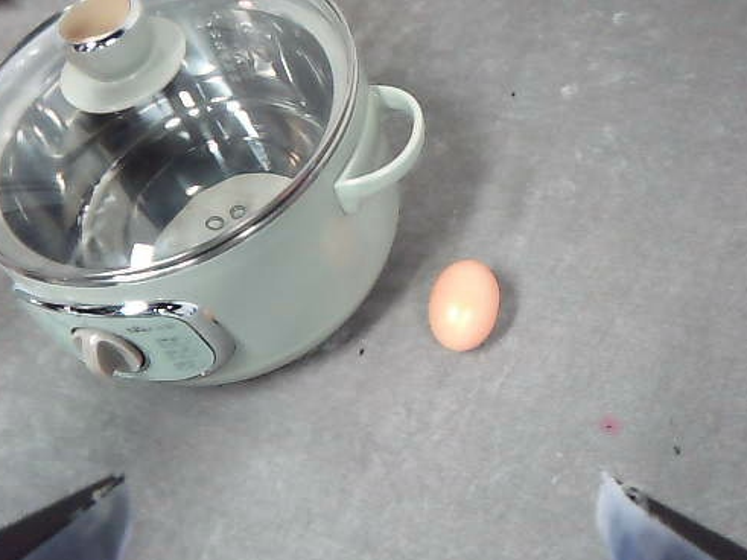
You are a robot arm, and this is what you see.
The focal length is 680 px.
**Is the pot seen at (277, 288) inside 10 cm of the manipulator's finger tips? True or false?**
False

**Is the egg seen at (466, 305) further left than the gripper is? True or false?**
False

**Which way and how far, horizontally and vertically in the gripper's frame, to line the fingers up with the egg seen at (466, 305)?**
Right: 51 mm and down: 43 mm

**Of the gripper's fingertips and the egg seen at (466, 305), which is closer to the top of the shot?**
The egg seen at (466, 305)

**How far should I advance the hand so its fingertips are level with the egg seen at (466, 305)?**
274 mm

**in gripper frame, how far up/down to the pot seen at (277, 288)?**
Down: 23 mm

